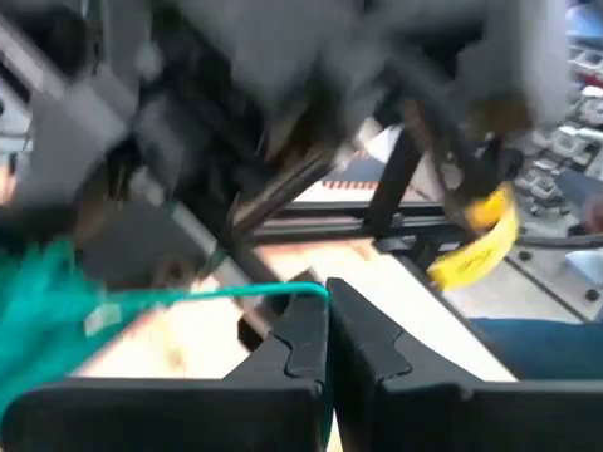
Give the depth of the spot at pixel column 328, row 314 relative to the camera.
It's roughly 8.5 centimeters from the lens.
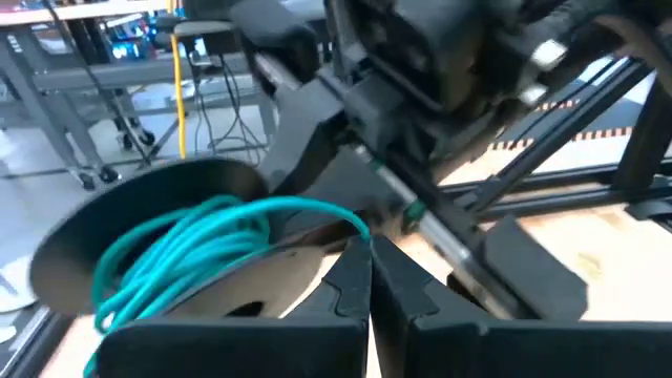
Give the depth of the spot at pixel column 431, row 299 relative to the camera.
It's roughly 6.4 centimeters from the lens.
